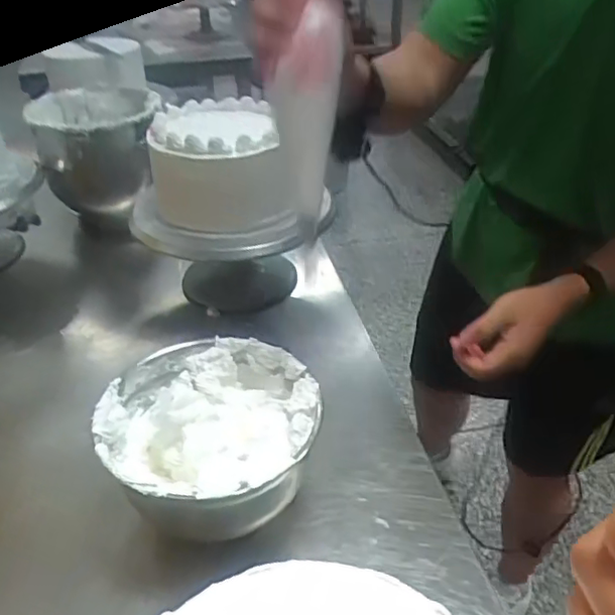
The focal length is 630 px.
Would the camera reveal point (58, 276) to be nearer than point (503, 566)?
Yes

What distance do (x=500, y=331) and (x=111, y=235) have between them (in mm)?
736

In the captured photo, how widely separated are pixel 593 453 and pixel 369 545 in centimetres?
61.1

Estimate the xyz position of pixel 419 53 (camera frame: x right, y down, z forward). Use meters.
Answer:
(0.127, -0.287, 0.707)

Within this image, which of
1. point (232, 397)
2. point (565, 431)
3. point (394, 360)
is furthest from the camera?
point (394, 360)

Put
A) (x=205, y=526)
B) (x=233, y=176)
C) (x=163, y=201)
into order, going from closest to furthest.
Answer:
(x=205, y=526), (x=233, y=176), (x=163, y=201)

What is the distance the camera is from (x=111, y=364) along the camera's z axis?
846 millimetres

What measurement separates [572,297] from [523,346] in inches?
2.90

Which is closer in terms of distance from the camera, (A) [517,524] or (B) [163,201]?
(B) [163,201]

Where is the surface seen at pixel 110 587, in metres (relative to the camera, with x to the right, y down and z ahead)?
(-0.170, 0.241, 0.539)

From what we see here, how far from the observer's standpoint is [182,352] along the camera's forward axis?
2.132ft

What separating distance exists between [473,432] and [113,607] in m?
1.29

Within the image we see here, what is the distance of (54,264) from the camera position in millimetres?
1032

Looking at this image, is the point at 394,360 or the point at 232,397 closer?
the point at 232,397

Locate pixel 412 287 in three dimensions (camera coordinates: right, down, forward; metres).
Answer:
(0.359, -0.067, 2.131)

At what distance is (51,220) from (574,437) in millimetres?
942

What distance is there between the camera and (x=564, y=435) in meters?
1.00

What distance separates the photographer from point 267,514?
56.5cm

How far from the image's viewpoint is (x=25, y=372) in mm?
795

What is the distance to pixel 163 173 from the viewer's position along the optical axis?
799 millimetres

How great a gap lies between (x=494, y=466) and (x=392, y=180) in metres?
1.11

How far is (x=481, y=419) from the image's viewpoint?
1721mm

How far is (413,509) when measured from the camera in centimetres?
62.9
